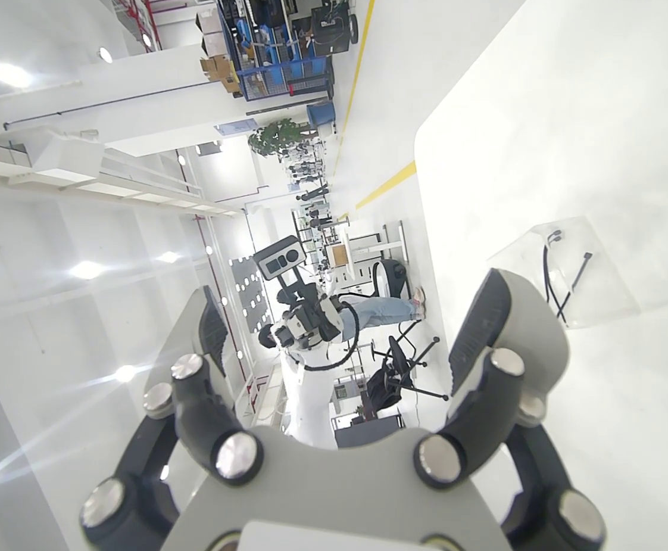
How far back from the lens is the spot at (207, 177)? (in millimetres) 6696
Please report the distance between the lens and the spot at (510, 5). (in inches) 38.8
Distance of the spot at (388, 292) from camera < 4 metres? yes
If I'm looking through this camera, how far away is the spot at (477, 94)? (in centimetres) 32.1
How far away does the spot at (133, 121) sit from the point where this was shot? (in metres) 4.280
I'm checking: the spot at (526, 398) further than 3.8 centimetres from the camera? yes
